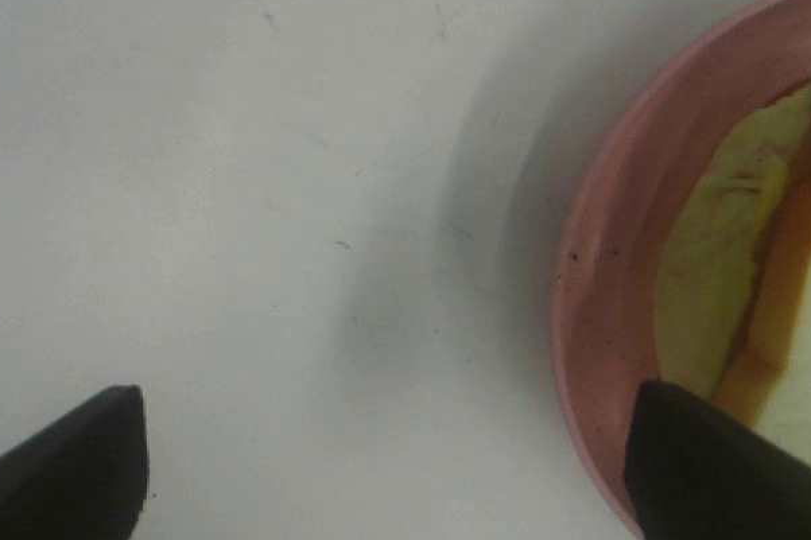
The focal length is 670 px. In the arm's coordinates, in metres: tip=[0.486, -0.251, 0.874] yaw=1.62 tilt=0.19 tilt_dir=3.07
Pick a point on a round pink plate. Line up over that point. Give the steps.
Round pink plate: at (760, 54)
Spot straight below the gripper: (371, 284)
Offset right in the picture: about 0.125 m
Offset up in the picture: about 0.080 m
Picture right, in the arm's axes = (cos(yaw), sin(yaw)) = (cos(1.62), sin(1.62)) = (-0.049, 0.999)
Picture up, in the arm's axes = (-sin(yaw), cos(yaw)) = (-0.999, -0.049)
Move = offset right * picture right + offset up * picture up = 0.125 * (-0.049, 0.999) + 0.080 * (-0.999, -0.049) = (-0.086, 0.121) m
New position = tip + move = (0.486, -0.251) + (-0.086, 0.121) = (0.400, -0.130) m
Distance to move = sqrt((-0.086)^2 + 0.121^2) = 0.148 m
Already lined up (within 0.02 m)? 0.148 >= 0.02, so no
